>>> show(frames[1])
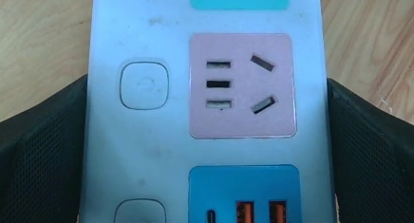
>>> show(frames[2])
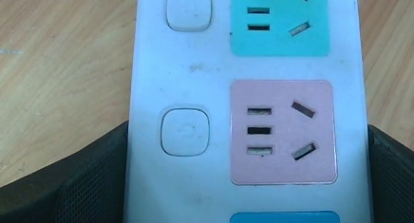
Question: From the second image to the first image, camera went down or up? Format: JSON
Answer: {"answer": "down"}

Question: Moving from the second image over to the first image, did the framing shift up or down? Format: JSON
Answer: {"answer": "down"}

